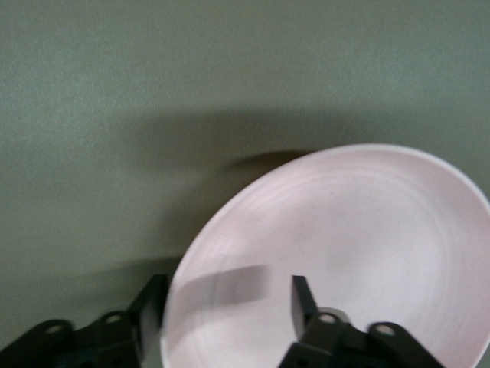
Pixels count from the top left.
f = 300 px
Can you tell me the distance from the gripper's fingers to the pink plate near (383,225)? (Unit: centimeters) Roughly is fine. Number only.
10
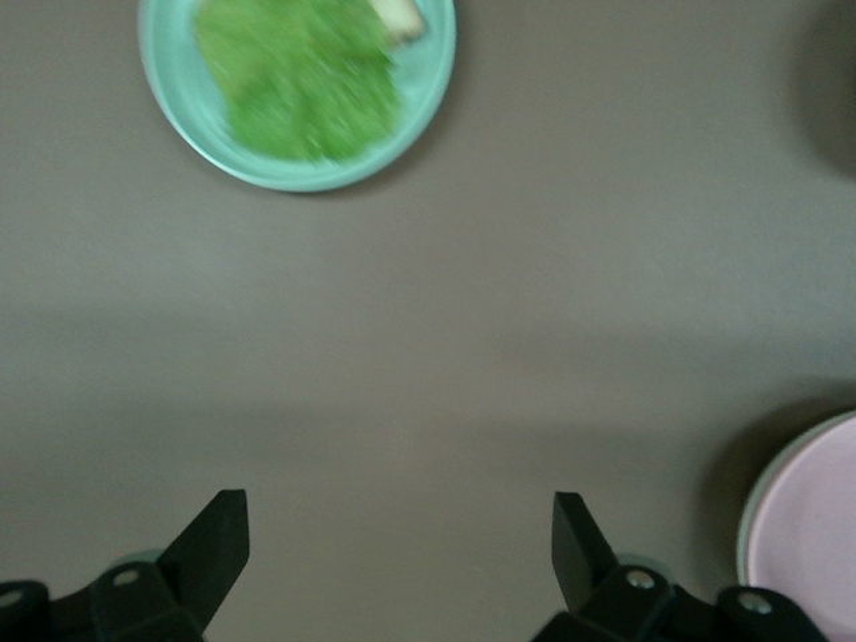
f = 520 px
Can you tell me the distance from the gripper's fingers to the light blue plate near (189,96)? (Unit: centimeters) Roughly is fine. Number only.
31
